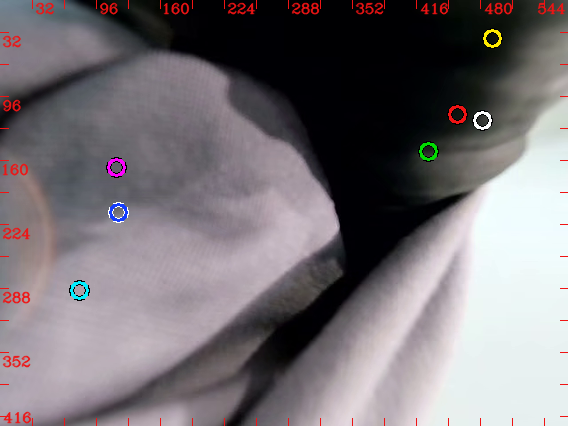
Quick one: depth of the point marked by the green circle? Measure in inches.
Roughly 2.6 inches
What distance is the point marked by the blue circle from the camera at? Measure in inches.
Roughly 2.2 inches
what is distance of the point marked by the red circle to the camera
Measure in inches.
Roughly 2.3 inches
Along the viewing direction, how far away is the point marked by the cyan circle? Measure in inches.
Roughly 2.0 inches
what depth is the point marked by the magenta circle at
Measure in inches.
Roughly 2.2 inches
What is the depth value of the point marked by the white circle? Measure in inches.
Roughly 2.4 inches
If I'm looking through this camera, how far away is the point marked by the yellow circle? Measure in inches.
Roughly 1.9 inches
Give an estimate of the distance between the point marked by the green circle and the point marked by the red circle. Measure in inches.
Roughly 0.4 inches
